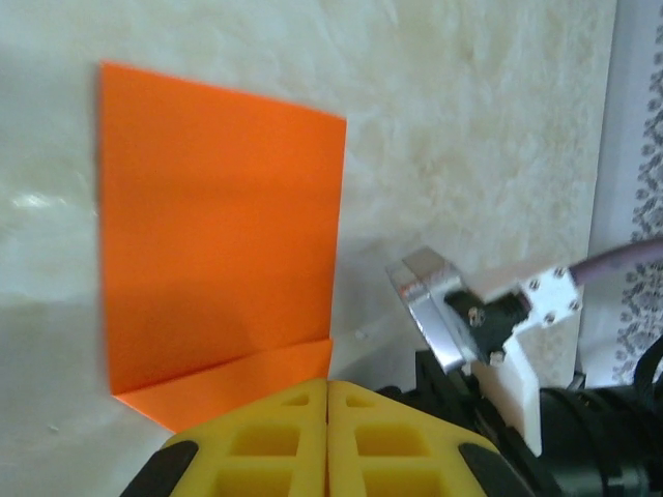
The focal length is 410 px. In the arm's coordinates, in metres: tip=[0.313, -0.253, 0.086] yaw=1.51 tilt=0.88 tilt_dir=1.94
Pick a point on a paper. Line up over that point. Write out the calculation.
Paper: pixel (218, 228)
Going straight down, the gripper lands at: (177, 331)
Offset right in the image ≈ 0.017 m
Offset up in the image ≈ 0.035 m
Image right, in the arm's axes = (cos(yaw), sin(yaw)) = (cos(1.51), sin(1.51)) = (0.061, 0.998)
Image up, in the arm's axes = (-sin(yaw), cos(yaw)) = (-0.998, 0.061)
Move = offset right × image right + offset up × image up = 0.017 × (0.061, 0.998) + 0.035 × (-0.998, 0.061) = (-0.034, 0.019) m
Target = tip + move = (0.313, -0.253) + (-0.034, 0.019) = (0.279, -0.234) m
Distance to move = √((-0.034)² + 0.019²) = 0.039 m
Lined up to begin with (within 0.02 m)? 0.039 ≥ 0.02, so no
